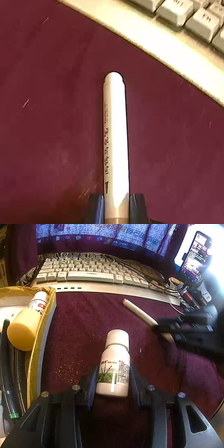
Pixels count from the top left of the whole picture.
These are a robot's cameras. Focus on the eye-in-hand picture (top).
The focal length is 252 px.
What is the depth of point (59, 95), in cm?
14.8
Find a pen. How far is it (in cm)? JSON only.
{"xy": [115, 154], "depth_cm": 12.9}
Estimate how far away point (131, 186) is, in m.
0.131
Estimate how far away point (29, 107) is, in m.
0.142
